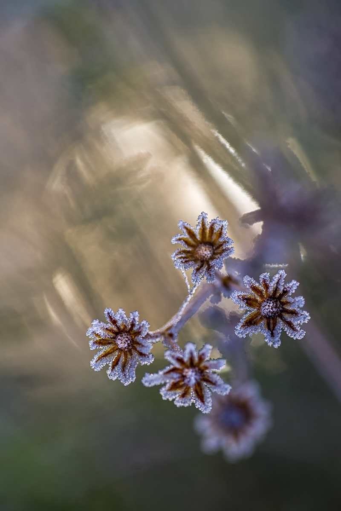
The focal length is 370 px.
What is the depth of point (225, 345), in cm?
6.4
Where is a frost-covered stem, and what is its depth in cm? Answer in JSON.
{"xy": [184, 314], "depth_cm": 4.7}
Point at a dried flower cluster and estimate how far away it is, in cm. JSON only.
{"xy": [195, 365], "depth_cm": 4.2}
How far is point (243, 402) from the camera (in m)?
0.063
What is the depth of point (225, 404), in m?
0.063
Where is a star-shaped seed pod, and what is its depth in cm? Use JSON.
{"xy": [190, 378], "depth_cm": 4.1}
